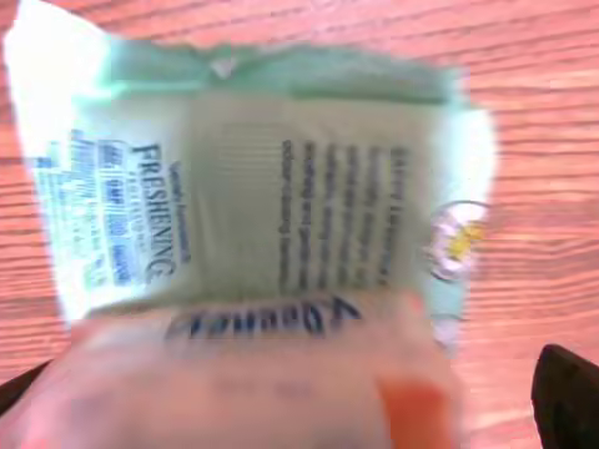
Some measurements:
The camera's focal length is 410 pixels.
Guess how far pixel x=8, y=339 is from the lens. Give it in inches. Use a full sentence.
Along the camera's viewing axis, pixel x=8, y=339 is 7.3 inches out.
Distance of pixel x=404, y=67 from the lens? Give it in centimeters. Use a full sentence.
Measured from the camera, pixel x=404, y=67 is 15.8 centimeters away.
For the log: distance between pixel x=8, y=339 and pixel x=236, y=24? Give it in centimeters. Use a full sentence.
In the real scene, pixel x=8, y=339 and pixel x=236, y=24 are separated by 17.0 centimeters, point to point.
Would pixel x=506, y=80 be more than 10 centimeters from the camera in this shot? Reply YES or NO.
YES.
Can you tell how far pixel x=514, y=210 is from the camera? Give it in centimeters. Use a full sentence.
Pixel x=514, y=210 has a depth from the camera of 17.5 centimeters.
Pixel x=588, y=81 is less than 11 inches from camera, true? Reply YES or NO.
YES.
